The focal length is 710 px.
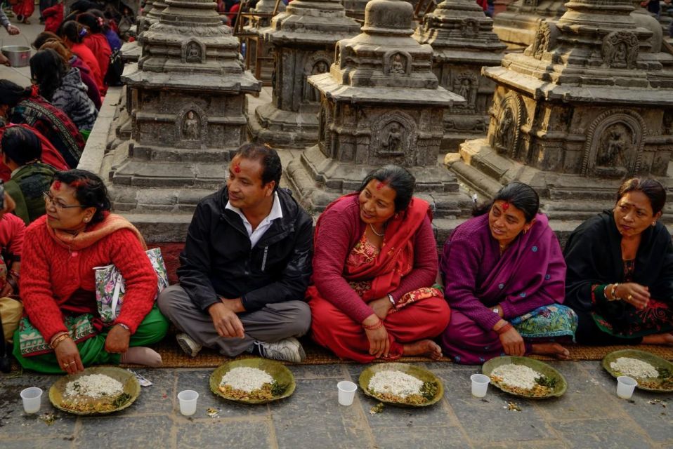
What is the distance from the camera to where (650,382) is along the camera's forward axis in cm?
411

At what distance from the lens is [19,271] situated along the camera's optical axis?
4.16 metres

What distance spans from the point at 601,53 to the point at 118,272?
13.5 ft

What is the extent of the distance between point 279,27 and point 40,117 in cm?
262

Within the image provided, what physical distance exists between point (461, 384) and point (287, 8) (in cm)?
506

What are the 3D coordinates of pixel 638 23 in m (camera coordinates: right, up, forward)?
(2.61, 1.74, 6.18)

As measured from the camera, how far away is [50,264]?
3.83 meters

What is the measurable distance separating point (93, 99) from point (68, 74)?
56.0 inches

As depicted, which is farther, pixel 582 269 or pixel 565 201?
pixel 565 201

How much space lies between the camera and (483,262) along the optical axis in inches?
173

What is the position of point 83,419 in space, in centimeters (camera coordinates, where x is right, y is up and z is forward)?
(-121, -94, 342)

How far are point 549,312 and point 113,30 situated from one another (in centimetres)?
1100

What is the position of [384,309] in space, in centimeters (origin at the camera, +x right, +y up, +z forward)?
(29, -50, 425)

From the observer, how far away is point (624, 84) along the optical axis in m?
5.70

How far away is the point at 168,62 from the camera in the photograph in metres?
5.44

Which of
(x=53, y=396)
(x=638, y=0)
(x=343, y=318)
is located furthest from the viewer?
(x=638, y=0)

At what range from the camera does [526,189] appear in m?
4.17

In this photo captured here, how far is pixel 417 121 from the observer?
5457mm

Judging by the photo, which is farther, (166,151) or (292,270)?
(166,151)

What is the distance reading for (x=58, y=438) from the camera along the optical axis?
3.29m

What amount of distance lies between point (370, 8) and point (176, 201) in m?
2.09

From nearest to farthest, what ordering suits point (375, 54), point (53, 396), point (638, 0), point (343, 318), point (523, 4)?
point (53, 396)
point (343, 318)
point (375, 54)
point (638, 0)
point (523, 4)

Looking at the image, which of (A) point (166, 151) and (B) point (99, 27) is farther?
(B) point (99, 27)
